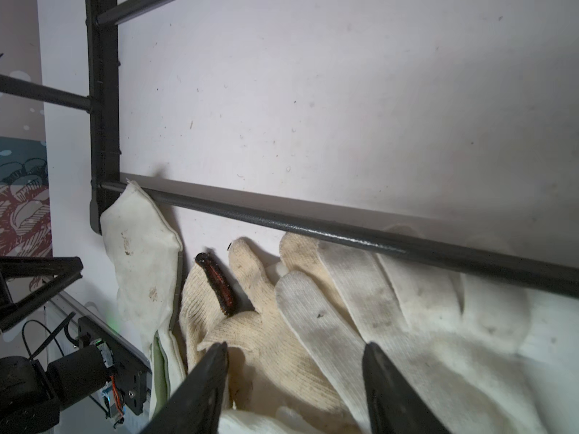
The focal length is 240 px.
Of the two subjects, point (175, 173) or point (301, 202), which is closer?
point (301, 202)

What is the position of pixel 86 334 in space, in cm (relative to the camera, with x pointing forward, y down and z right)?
(41.8, 18.6, -34.3)

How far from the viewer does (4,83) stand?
242mm

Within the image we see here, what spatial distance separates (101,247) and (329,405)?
0.404 m

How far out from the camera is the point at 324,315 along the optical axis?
0.531 feet

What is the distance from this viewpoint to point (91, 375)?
1.159 feet

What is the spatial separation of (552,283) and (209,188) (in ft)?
0.811

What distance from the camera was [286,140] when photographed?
0.191m

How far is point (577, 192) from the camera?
0.112 m

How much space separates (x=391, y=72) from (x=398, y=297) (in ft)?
0.415

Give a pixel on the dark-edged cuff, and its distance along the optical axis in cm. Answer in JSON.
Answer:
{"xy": [216, 281], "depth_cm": 23.4}

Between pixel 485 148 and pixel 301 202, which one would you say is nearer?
pixel 485 148

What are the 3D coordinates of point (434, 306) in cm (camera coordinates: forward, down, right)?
(13.5, 4.6, 8.0)

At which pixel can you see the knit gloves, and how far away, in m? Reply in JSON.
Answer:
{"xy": [320, 330], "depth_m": 0.159}

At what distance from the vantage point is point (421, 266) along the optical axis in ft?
0.454

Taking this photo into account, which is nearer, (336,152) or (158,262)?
(336,152)

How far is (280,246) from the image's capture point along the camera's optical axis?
192 millimetres

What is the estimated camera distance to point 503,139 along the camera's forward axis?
0.124 metres

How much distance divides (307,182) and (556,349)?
0.162 m
